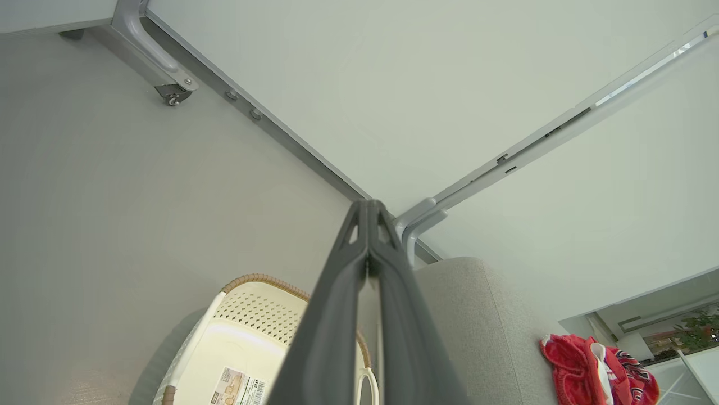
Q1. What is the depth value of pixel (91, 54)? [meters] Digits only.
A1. 0.57

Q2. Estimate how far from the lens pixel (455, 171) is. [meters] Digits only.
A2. 0.85

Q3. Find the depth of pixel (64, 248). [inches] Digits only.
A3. 15

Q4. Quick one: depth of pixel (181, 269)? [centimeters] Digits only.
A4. 49

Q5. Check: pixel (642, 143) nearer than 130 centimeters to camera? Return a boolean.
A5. true

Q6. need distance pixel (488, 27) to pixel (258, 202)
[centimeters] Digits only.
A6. 68

